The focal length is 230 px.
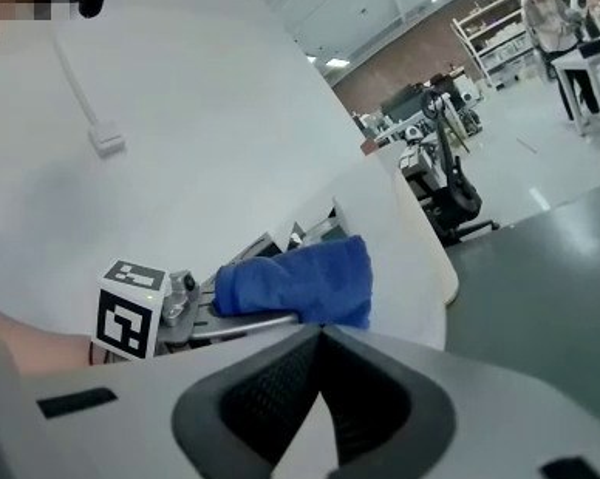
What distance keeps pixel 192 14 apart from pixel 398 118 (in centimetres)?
334.6

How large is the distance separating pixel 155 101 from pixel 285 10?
2.533 m

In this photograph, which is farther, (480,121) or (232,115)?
(480,121)

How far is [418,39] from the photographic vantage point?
367.2 centimetres

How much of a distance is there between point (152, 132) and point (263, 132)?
1.761 ft

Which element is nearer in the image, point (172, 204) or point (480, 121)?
point (172, 204)

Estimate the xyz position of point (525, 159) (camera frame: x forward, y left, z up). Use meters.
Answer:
(1.620, -2.225, 0.742)

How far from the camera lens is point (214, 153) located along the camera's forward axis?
2.748 ft

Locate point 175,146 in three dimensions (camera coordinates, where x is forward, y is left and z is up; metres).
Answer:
(0.731, 0.441, 0.316)

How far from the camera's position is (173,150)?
723mm

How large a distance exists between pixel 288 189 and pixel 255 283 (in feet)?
2.902

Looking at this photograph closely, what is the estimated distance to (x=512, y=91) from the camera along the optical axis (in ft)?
9.263

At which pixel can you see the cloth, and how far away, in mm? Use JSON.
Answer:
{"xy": [297, 280], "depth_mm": 233}

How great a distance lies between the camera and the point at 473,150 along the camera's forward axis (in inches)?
97.18

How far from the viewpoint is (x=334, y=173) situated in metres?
1.421

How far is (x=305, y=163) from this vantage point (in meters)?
1.235

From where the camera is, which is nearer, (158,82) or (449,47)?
(158,82)

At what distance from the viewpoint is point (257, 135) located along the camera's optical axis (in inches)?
40.84
